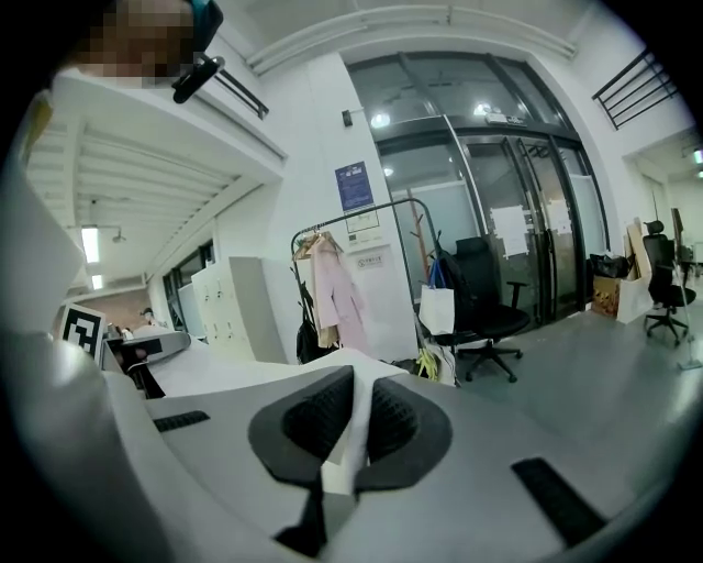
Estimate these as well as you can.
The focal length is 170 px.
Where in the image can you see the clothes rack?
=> [363, 211]
